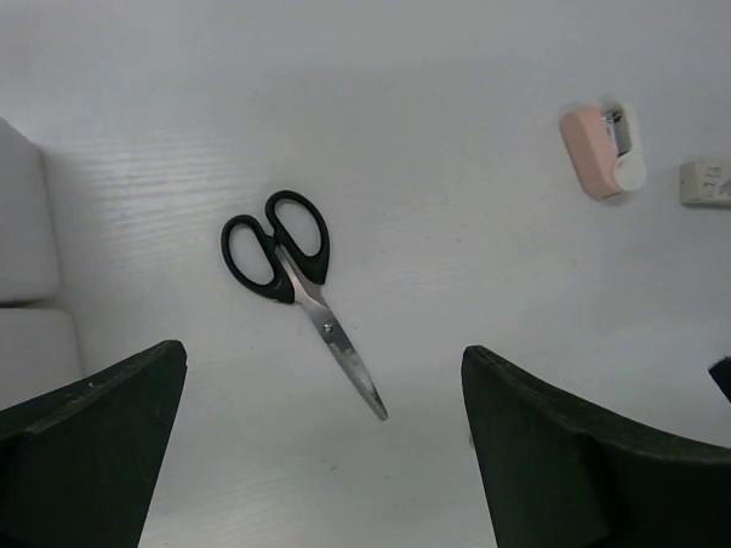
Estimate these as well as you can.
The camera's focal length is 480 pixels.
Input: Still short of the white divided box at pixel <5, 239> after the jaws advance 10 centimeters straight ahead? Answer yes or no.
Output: no
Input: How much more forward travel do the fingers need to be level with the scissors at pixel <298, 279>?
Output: about 11.1 centimeters
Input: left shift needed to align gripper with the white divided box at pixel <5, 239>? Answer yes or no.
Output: yes
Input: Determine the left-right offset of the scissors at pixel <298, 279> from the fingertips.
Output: left: 1.9 centimeters
